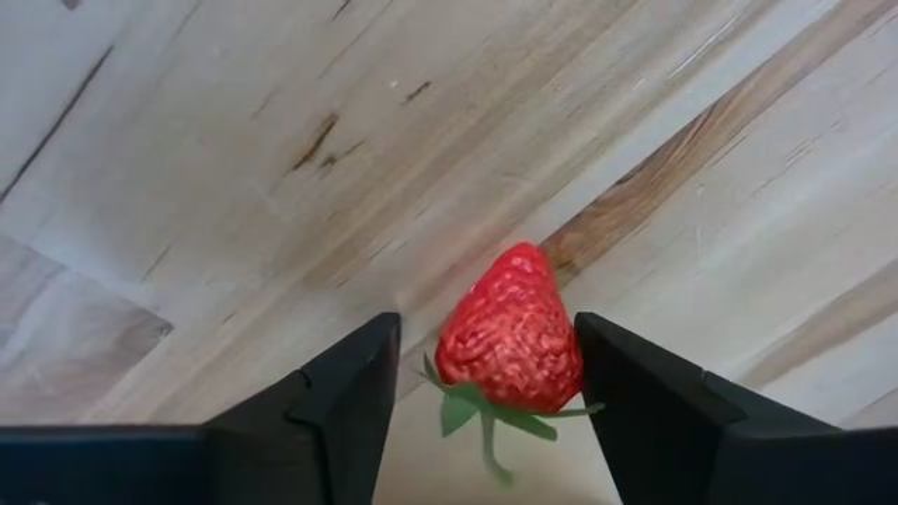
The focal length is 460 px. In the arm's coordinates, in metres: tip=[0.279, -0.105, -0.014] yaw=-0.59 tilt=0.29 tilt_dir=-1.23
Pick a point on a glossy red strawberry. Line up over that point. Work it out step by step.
Glossy red strawberry: at (507, 349)
Spot straight below the gripper: (494, 336)
Error right in the image ≈ -0.004 m
Error up in the image ≈ 0.012 m, ignoring height (the point only appears below the landing spot because of the viewpoint)
Image right, in the arm's axes = (cos(yaw), sin(yaw)) = (cos(-0.59), sin(-0.59)) = (0.831, -0.556)
Image up, in the arm's axes = (-sin(yaw), cos(yaw)) = (0.556, 0.831)
Move = error right × image right + error up × image up = -0.004 × (0.831, -0.556) + 0.012 × (0.556, 0.831) = (0.003, 0.012) m
Target = tip + move = (0.279, -0.105) + (0.003, 0.012) = (0.282, -0.093) m
Length of the move = √(0.003² + 0.012²) = 0.012 m
Lined up before moving (within 0.02 m)? 0.012 < 0.02, so yes
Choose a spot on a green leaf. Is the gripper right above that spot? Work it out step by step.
Green leaf: at (503, 476)
Spot straight below the gripper: (494, 336)
Error right in the image ≈ 0.008 m
Error up in the image ≈ -0.067 m
Image right, in the arm's axes = (cos(yaw), sin(yaw)) = (cos(-0.59), sin(-0.59)) = (0.831, -0.556)
Image up, in the arm's axes = (-sin(yaw), cos(yaw)) = (0.556, 0.831)
Move = error right × image right + error up × image up = 0.008 × (0.831, -0.556) + (-0.067) × (0.556, 0.831) = (-0.031, -0.060) m
Target = tip + move = (0.279, -0.105) + (-0.031, -0.060) = (0.248, -0.165) m
Length of the move = √((-0.031)² + (-0.060)²) = 0.068 m
Lined up (within 0.02 m)? 0.068 ≥ 0.02, so no
